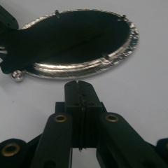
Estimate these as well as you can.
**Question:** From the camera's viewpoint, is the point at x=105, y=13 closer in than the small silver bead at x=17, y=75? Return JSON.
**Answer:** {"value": false}

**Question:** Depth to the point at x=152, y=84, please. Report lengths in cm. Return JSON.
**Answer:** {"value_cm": 17.4}

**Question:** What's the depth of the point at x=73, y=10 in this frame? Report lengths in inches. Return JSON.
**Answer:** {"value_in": 9.0}

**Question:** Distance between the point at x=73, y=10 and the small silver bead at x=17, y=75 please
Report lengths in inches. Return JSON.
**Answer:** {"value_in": 5.5}

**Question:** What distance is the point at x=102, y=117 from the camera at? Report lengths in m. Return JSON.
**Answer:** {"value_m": 0.072}

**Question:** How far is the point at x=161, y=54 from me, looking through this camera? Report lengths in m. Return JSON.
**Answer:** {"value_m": 0.207}

